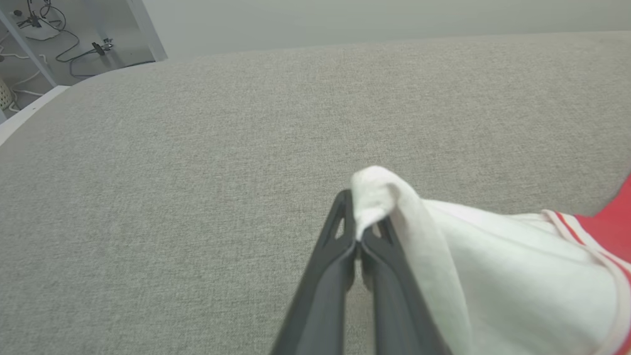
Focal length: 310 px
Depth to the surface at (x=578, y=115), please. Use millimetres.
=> 228 mm
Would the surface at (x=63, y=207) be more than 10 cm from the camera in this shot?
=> yes
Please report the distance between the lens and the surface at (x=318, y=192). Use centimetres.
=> 20.4 cm
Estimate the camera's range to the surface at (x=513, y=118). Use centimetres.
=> 23.3 cm
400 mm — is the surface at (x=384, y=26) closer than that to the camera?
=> no
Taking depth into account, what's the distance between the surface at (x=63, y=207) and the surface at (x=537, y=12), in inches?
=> 29.4 in
